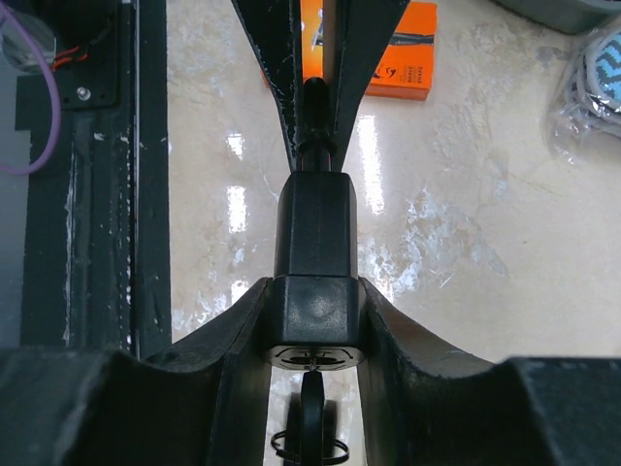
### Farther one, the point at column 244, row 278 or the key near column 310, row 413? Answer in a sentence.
Of the point at column 244, row 278 and the key near column 310, row 413, the one sitting further away is the point at column 244, row 278.

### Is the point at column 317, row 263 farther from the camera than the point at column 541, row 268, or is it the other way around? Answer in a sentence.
Looking at the point at column 317, row 263 and the point at column 541, row 268, the one further back is the point at column 541, row 268.

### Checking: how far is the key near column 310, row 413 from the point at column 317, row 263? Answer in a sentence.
Going straight from the key near column 310, row 413 to the point at column 317, row 263 covers 0.037 m.

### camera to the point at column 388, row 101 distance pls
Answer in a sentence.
The point at column 388, row 101 has a depth from the camera of 0.409 m.

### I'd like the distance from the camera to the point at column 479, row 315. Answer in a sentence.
The estimated depth of the point at column 479, row 315 from the camera is 0.369 m.

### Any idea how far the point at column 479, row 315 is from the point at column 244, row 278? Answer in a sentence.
The distance of the point at column 479, row 315 from the point at column 244, row 278 is about 0.235 m.

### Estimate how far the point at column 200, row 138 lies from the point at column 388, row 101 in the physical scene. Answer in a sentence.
Measured in 3D, the distance from the point at column 388, row 101 to the point at column 200, row 138 is 0.207 m.

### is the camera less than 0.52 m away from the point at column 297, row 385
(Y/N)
Y

